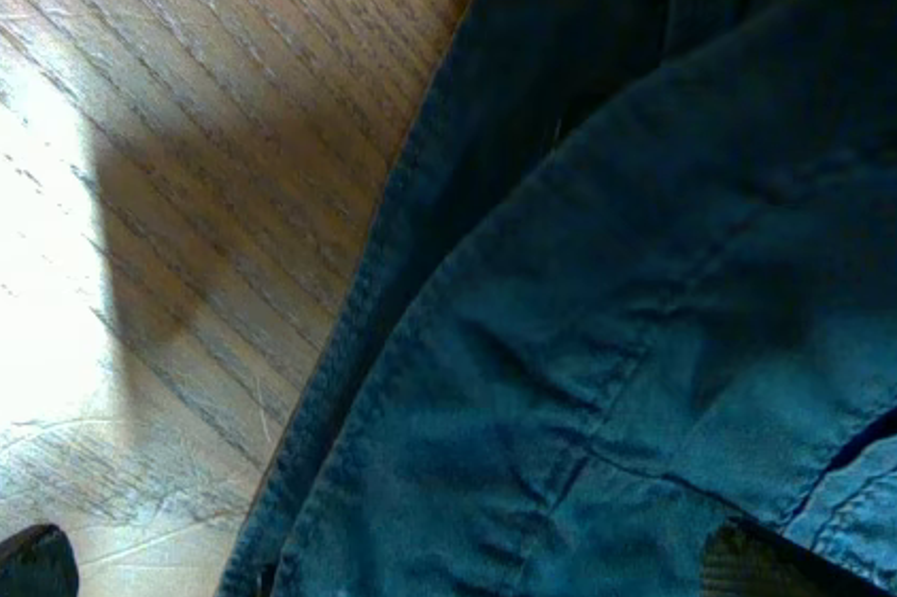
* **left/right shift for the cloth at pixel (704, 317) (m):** right 0.064
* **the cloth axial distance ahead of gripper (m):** 0.053
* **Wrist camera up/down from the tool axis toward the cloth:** up
